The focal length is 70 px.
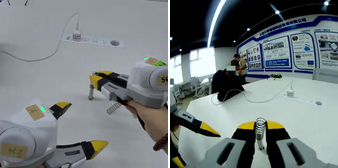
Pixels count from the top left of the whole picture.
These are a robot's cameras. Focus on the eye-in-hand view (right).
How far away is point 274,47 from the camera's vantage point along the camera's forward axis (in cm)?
227.2

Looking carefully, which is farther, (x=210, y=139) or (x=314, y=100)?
(x=314, y=100)

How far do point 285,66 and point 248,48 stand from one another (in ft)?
7.421

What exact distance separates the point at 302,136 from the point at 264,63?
2931 millimetres

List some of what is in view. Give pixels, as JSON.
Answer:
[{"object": "spring", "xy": [260, 127]}]

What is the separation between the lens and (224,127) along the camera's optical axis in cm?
21.1

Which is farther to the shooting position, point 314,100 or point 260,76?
point 260,76

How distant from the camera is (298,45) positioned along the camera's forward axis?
158.7 cm

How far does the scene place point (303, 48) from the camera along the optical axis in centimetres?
150.4

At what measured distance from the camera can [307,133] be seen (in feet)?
0.426

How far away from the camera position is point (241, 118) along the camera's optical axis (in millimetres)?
262

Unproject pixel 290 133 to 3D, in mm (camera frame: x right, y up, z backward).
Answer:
(101, -141, -154)

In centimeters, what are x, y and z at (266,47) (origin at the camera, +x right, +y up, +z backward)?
(44.7, 142.2, -254.3)

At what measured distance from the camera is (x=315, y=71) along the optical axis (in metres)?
0.692

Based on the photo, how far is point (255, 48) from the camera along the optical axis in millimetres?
3066

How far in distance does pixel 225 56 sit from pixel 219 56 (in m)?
0.378

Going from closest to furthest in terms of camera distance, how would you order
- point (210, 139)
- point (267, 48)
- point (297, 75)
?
point (210, 139) → point (297, 75) → point (267, 48)

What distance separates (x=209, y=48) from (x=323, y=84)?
5.084 meters
